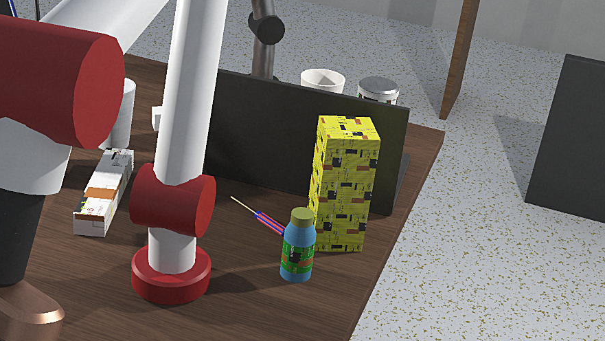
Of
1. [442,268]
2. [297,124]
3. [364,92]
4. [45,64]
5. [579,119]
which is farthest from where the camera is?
[579,119]

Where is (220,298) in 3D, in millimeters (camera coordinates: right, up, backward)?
(-105, -164, -1004)

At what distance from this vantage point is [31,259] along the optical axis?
40.63 inches

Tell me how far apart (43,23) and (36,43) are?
0.089 feet

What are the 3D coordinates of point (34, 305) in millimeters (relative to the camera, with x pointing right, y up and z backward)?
(-179, -90, -521)

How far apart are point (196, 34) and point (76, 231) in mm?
363

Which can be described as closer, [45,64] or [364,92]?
[45,64]

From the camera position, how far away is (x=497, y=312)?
237.7 cm

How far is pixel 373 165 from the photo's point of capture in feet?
3.48

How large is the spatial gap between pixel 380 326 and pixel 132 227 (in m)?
1.29

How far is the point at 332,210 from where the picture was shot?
1086mm

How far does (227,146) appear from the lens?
1.23 m

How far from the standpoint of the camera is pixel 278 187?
4.102ft

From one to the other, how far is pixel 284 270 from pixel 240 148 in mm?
255

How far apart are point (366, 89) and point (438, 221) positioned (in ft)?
4.93

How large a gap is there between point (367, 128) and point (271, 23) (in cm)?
48.9

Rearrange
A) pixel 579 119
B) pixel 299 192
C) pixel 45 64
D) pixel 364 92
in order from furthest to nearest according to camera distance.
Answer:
pixel 579 119
pixel 364 92
pixel 299 192
pixel 45 64

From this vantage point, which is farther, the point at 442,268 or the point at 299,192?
the point at 442,268

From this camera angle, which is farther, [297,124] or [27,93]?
[297,124]

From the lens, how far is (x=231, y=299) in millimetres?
1004

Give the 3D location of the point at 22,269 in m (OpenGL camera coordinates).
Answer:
(-0.194, -0.069, -0.540)

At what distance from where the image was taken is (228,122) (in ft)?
3.94

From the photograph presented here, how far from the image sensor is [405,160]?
53.90 inches
